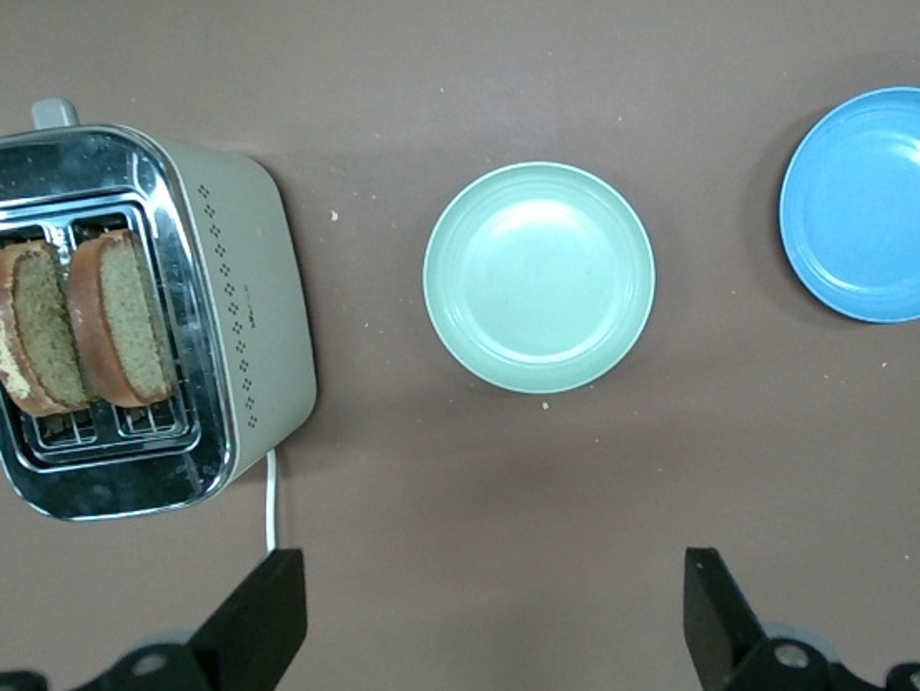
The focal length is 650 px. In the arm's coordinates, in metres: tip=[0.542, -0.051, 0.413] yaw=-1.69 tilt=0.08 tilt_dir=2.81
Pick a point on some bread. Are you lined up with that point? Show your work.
Bread: at (39, 357)
Spot straight below the gripper: (534, 311)
Error right in the picture ~ -0.280 m
Error up in the picture ~ 0.011 m, ignoring height (the point only appears below the landing spot because of the viewpoint)
Picture right, in the arm's axes = (cos(yaw), sin(yaw)) = (cos(-1.69), sin(-1.69)) = (-0.119, -0.993)
Picture up, in the arm's axes = (-sin(yaw), cos(yaw)) = (0.993, -0.119)
Move = error right * picture right + error up * picture up = -0.280 * (-0.119, -0.993) + 0.011 * (0.993, -0.119) = (0.044, 0.277) m
New position = tip + move = (0.542, -0.051) + (0.044, 0.277) = (0.586, 0.226) m
Distance to move = sqrt(0.044**2 + 0.277**2) = 0.280 m
Lined up (within 0.02 m)? 0.280 >= 0.02, so no
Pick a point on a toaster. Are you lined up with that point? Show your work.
Toaster: at (205, 212)
Spot straight below the gripper: (534, 311)
Error right in the picture ~ -0.210 m
Error up in the picture ~ 0.092 m
Picture right, in the arm's axes = (cos(yaw), sin(yaw)) = (cos(-1.69), sin(-1.69)) = (-0.119, -0.993)
Picture up, in the arm's axes = (-sin(yaw), cos(yaw)) = (0.993, -0.119)
Move = error right * picture right + error up * picture up = -0.210 * (-0.119, -0.993) + 0.092 * (0.993, -0.119) = (0.116, 0.198) m
New position = tip + move = (0.542, -0.051) + (0.116, 0.198) = (0.658, 0.147) m
Distance to move = sqrt(0.116**2 + 0.198**2) = 0.229 m
Lined up (within 0.02 m)? 0.229 >= 0.02, so no
